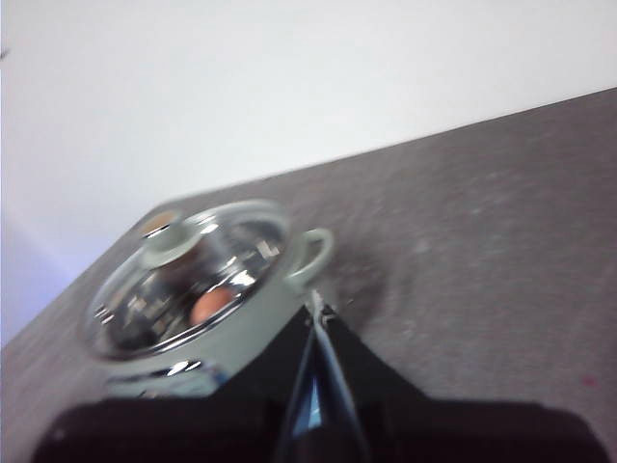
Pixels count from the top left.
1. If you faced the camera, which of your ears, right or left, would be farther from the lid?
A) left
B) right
A
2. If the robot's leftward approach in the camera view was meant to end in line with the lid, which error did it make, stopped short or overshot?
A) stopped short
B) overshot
A
